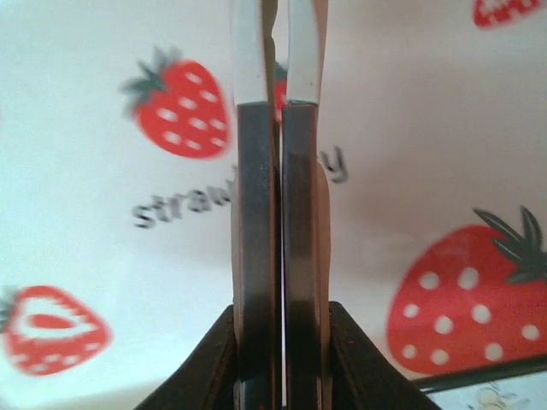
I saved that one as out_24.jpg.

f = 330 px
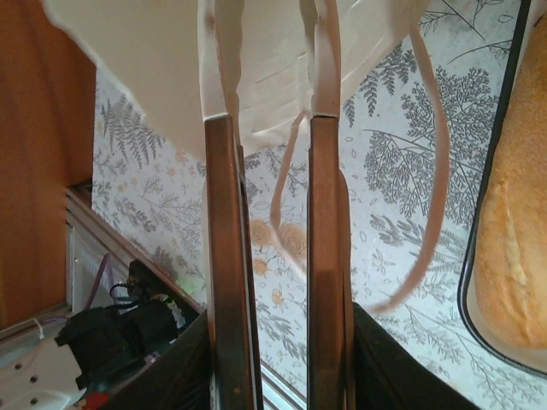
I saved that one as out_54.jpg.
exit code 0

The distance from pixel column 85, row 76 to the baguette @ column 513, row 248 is 60.1 centimetres.
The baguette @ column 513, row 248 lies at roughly 17.4 centimetres from the camera.
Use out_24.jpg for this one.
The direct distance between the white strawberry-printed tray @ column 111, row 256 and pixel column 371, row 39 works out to 16.7 centimetres.
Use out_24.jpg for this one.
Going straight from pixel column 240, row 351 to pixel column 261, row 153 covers 4.4 centimetres.
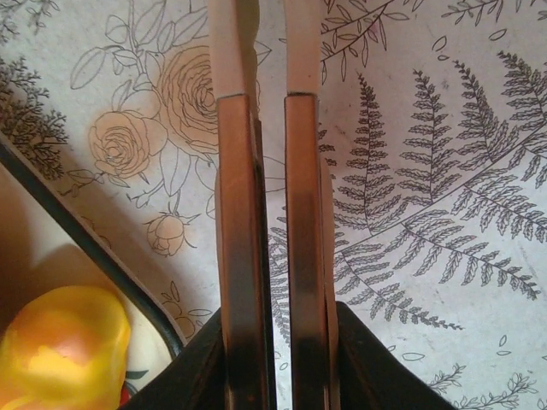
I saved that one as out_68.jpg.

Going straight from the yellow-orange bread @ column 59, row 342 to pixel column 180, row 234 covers 5.7 centimetres.
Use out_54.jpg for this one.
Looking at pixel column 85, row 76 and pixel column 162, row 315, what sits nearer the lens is pixel column 162, row 315.
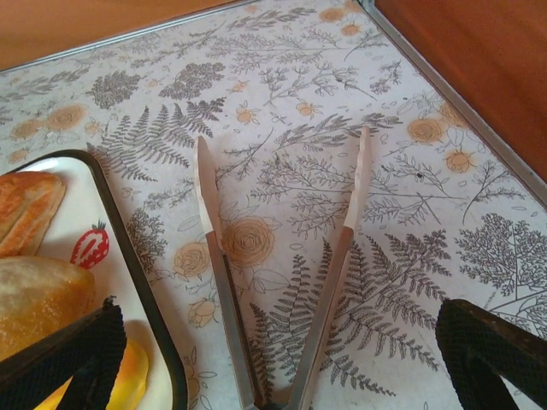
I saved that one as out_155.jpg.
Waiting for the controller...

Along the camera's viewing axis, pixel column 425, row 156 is 26.3 centimetres out.
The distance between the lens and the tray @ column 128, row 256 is 22.7 centimetres.
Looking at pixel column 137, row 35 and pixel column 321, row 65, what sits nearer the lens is pixel column 321, row 65.
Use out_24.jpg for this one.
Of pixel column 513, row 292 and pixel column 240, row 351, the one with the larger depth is pixel column 513, row 292.
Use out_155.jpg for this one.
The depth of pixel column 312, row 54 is 35.0 centimetres.
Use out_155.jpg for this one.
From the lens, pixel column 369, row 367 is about 18.8 centimetres away.
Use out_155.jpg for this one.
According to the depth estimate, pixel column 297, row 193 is 25.8 centimetres from the camera.
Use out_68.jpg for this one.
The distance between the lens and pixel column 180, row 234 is 13.7 centimetres.
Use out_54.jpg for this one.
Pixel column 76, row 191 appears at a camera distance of 59.9 centimetres.
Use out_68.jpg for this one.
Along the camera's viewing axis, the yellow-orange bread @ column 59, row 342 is 11.9 centimetres out.
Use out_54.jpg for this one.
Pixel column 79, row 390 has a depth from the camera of 31.9 centimetres.
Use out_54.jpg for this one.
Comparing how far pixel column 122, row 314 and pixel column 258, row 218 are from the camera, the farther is pixel column 122, row 314.
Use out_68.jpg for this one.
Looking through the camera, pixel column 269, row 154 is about 12.3 centimetres away.
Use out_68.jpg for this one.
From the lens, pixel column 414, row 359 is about 13.5 centimetres away.
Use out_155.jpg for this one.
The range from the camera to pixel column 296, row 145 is 28.5 centimetres.
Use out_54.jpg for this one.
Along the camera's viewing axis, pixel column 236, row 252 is 7.6 centimetres out.
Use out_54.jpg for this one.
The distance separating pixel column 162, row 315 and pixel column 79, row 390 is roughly 12.2 centimetres.
